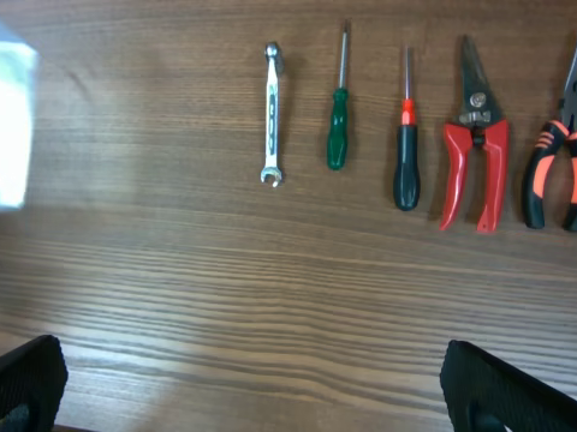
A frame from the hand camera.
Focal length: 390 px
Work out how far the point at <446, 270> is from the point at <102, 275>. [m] ~0.350 m
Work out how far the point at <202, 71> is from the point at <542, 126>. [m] ~0.315 m
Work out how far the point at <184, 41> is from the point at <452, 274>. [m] ~0.345 m
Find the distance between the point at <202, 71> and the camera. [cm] ~38.4 cm
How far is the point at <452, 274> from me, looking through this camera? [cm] ~37.6 cm
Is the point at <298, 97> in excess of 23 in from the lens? no
